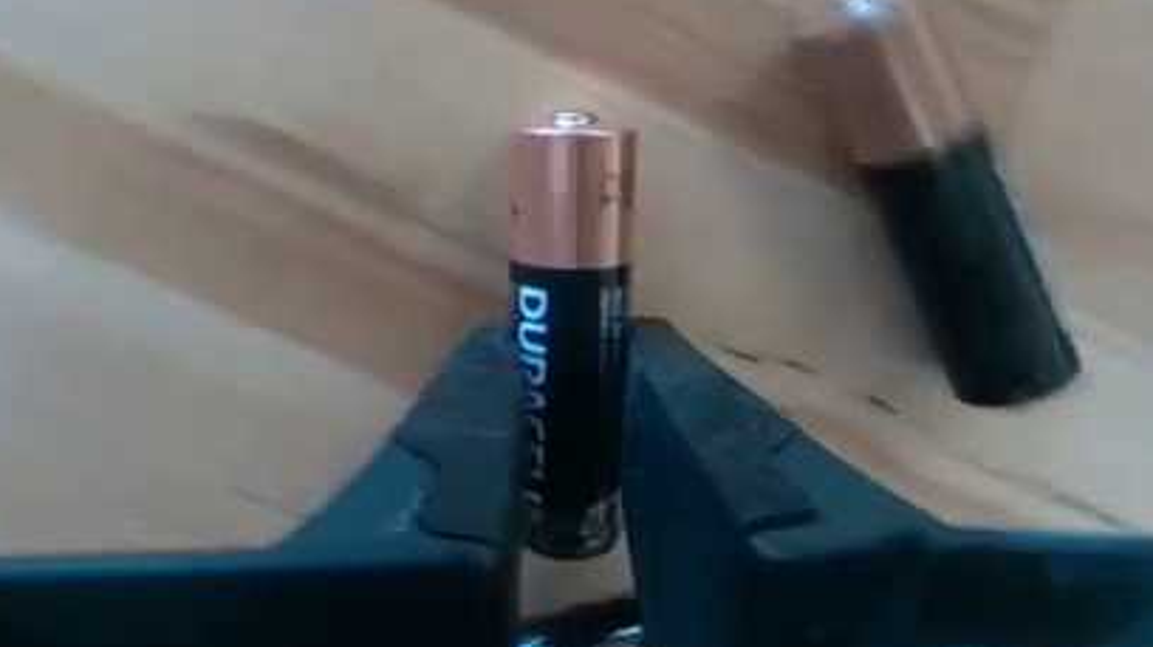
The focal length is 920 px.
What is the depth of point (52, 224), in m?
0.108
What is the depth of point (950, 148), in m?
0.101
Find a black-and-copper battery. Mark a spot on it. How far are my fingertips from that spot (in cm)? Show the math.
Where the fingertips would meet: at (569, 361), depth ≈ 10.9 cm
Black-and-copper battery: at (572, 156), depth ≈ 9.1 cm
Forward = object depth − fingertip depth = 9.1 − 10.9 = -1.8 cm
Right of the fingertips ≈ -0.1 cm
Down from the fingertips ≈ -2.3 cm
Total distance = √(forward² + right² + down²) = √((-1.8)² + (-0.1)² + (-2.3)²) = 2.9 cm
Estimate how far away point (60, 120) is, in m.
0.107
